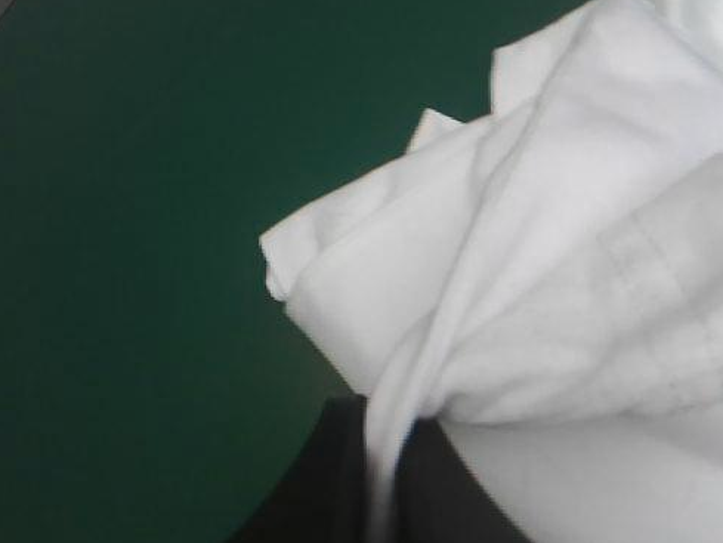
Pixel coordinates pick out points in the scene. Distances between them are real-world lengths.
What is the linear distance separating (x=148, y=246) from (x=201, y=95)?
0.081 meters

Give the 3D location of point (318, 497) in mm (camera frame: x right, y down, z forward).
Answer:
(-5, 27, 87)

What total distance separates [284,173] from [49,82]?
0.193 meters

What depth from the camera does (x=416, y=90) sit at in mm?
312

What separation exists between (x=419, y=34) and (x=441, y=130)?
0.055 metres

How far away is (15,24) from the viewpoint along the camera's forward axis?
468 millimetres

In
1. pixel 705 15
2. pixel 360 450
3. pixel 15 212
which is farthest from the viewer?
pixel 15 212

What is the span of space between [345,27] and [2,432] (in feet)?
0.858

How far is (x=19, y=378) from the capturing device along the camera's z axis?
0.377 meters

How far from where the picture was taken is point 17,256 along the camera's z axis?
1.328ft

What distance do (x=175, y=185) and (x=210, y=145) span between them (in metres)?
0.027

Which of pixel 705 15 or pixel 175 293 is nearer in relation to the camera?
pixel 705 15

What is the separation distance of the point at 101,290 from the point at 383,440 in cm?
29.4

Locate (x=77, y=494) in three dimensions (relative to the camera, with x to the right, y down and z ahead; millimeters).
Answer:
(-129, 101, 337)

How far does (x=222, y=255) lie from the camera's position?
13.22 inches

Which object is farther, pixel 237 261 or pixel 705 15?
pixel 237 261

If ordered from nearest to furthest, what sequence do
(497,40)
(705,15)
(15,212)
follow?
(705,15)
(497,40)
(15,212)

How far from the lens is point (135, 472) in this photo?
326 millimetres

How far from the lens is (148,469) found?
323 millimetres

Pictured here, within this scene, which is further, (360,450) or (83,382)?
(83,382)

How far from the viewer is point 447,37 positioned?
311 mm

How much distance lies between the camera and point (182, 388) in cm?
32.6

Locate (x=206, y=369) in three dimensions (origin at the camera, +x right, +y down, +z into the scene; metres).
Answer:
(-0.068, 0.043, 0.323)
